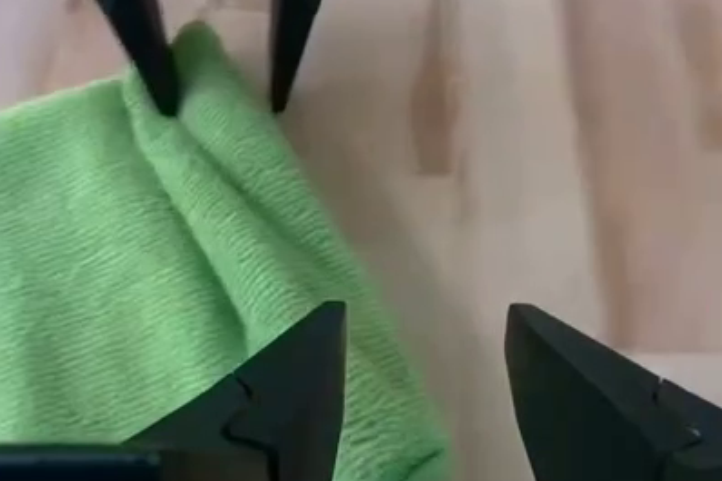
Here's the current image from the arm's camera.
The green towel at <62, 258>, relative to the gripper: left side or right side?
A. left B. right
A

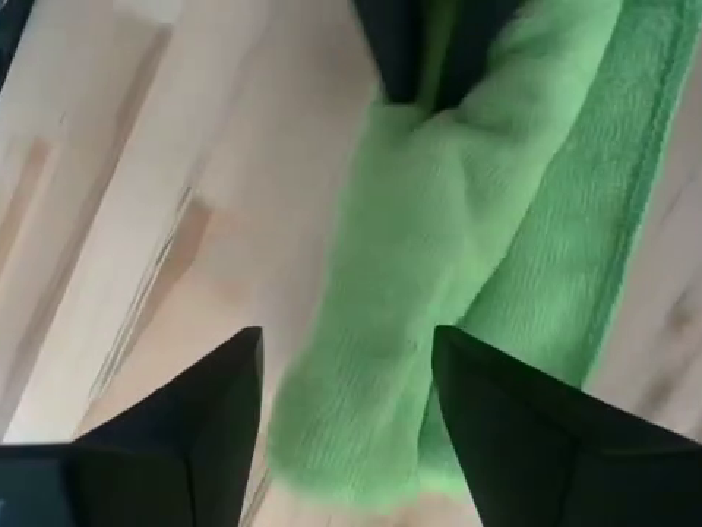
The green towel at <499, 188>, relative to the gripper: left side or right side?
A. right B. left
A

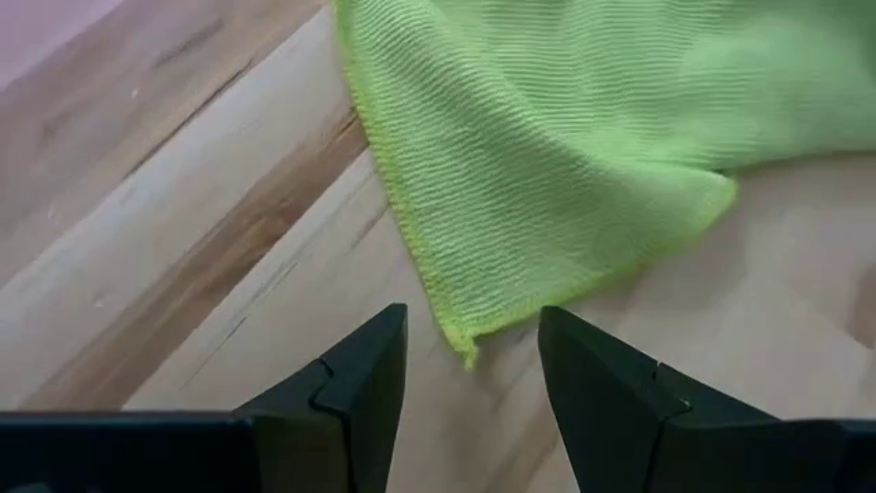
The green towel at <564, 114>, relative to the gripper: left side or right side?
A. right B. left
A

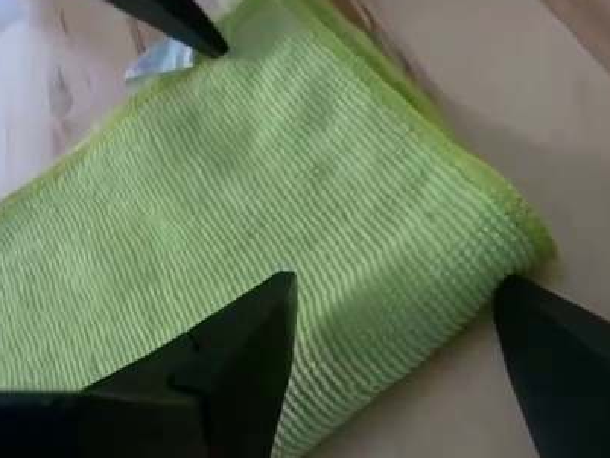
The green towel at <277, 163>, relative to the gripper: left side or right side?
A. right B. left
B

